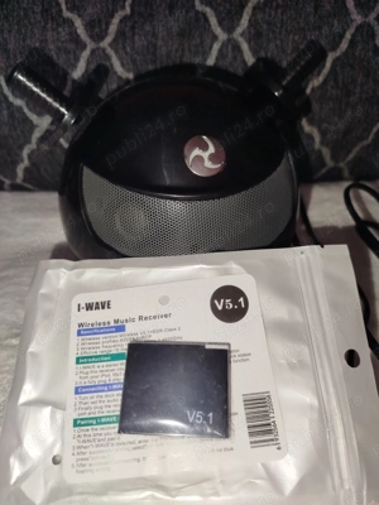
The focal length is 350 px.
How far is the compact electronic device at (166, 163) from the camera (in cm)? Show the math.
Endpoints: (7, 81), (326, 56)
Actual span ≈ 21.1 cm
Span in pixels = √((326 − 7)² + (81 − 56)²) = 320 px
Depth = focal length × actual span ÷ span in pixels = 350 × 21.1 ÷ 320 = 23.1 cm
